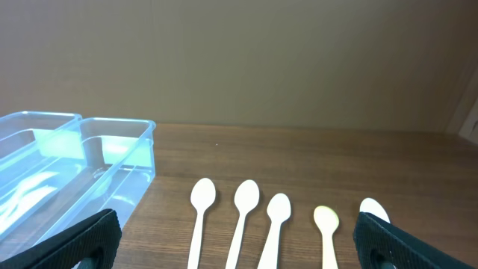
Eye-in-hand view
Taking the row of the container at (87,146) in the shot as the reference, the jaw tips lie below it.
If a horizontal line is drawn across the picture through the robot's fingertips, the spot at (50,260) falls below it.
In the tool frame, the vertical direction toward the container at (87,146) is down.
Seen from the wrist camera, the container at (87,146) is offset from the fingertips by 26.3 cm left.
